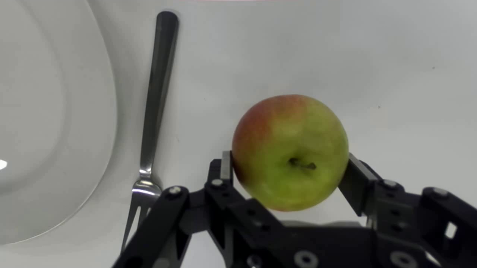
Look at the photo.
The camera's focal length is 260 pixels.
(1) Do you know how wide the apple is?
Solution: 6.5 centimetres
(2) Which sits closer to the camera, the white plate or the apple, in this frame?
Solution: the apple
